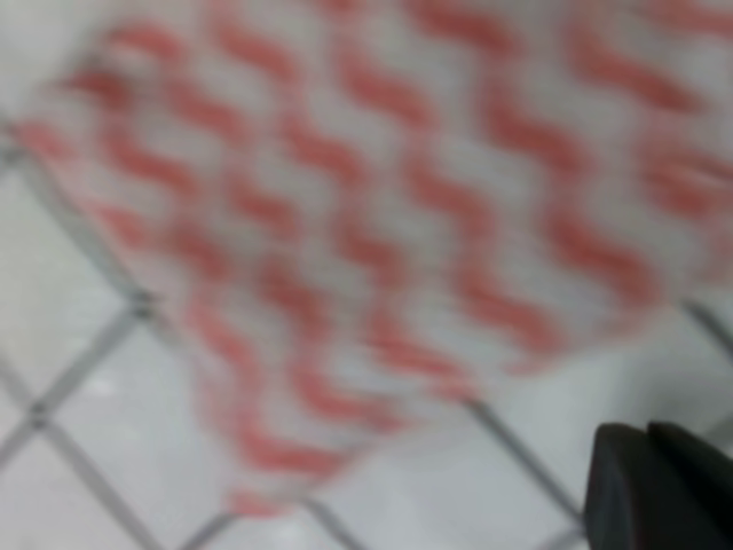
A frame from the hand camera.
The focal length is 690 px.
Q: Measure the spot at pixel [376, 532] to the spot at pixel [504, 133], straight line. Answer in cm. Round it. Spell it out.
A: Nine centimetres
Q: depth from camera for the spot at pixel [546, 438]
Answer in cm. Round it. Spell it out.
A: Fourteen centimetres
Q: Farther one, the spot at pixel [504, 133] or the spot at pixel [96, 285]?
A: The spot at pixel [96, 285]
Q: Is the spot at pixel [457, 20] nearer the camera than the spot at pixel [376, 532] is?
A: Yes
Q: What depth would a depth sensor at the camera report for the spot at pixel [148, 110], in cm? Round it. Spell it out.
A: Fourteen centimetres
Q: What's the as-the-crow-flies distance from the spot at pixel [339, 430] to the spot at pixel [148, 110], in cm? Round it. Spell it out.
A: Eight centimetres
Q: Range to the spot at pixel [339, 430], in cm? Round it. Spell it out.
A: Fifteen centimetres
